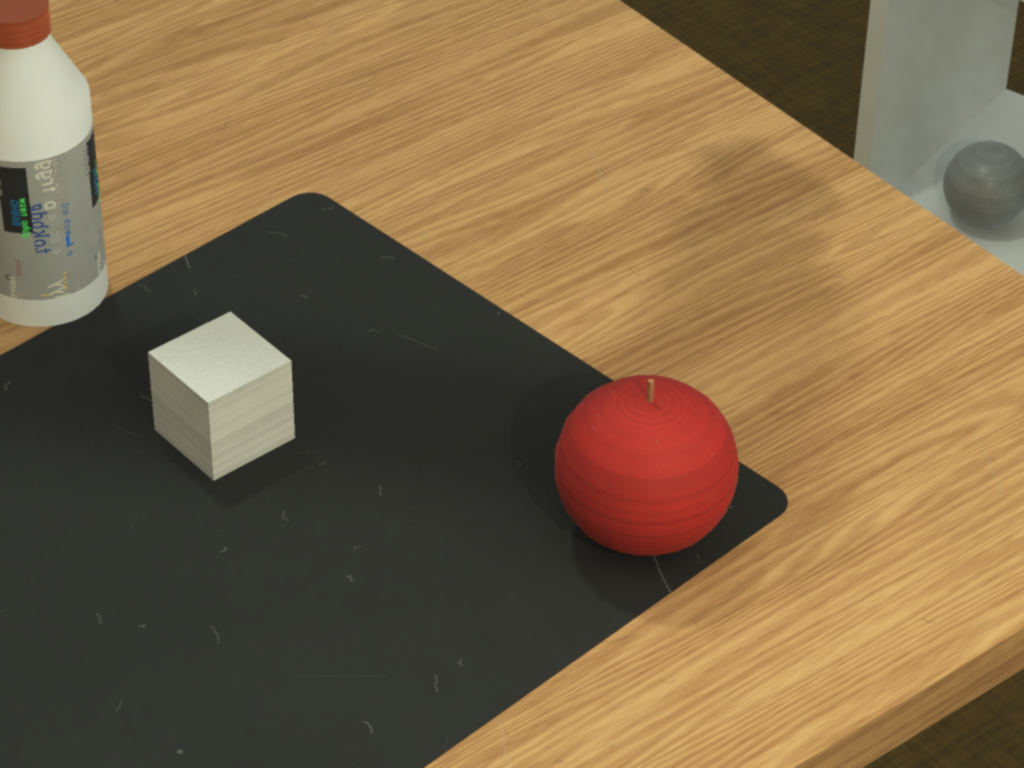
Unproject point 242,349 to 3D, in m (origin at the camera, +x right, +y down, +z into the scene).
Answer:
(-0.112, -0.014, 1.216)

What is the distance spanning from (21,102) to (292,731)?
0.988 ft

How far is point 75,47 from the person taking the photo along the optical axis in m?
1.47

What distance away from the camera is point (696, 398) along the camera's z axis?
116.2cm

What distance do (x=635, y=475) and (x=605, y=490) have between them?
0.046 ft

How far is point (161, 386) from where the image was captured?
3.994 feet

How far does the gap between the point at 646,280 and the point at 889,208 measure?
12.9cm

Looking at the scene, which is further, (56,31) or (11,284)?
(56,31)

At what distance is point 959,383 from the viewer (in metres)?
1.27

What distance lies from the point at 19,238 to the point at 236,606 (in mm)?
210

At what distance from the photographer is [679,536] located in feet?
3.79

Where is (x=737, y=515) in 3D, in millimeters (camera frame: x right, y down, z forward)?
(93, 54, 1204)

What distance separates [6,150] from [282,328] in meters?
0.15

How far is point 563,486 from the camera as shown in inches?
45.76

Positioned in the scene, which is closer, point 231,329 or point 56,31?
point 231,329

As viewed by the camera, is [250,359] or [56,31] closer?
[250,359]

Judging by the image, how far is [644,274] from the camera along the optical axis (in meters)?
1.33

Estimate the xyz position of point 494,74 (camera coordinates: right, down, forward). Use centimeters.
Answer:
(-0.9, -15.4, 145.1)

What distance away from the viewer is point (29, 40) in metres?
1.22

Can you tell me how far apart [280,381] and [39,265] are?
13.4 centimetres

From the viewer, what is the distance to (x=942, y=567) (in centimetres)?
118.2
